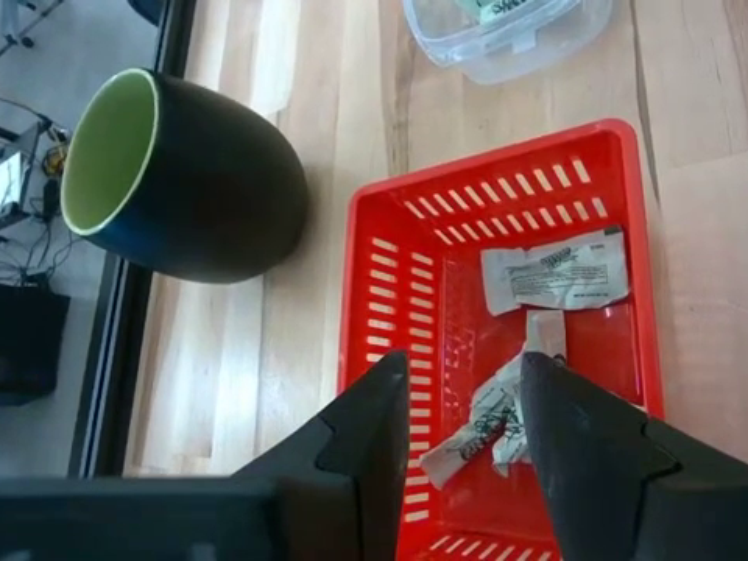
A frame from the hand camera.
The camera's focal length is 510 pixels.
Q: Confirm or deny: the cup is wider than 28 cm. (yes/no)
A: No.
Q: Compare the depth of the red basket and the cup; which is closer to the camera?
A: The red basket.
